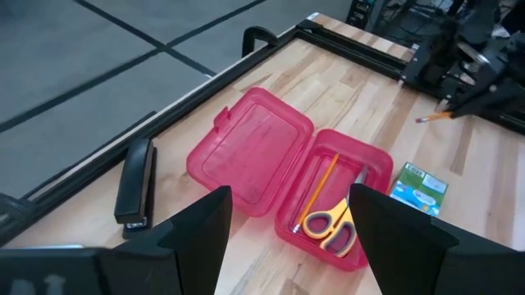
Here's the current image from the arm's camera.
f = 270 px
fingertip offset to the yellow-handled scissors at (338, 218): right 100mm, down 178mm, forward 245mm
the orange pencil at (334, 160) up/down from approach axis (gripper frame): down 121mm
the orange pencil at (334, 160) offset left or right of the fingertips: right 111mm
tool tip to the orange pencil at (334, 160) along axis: 341mm
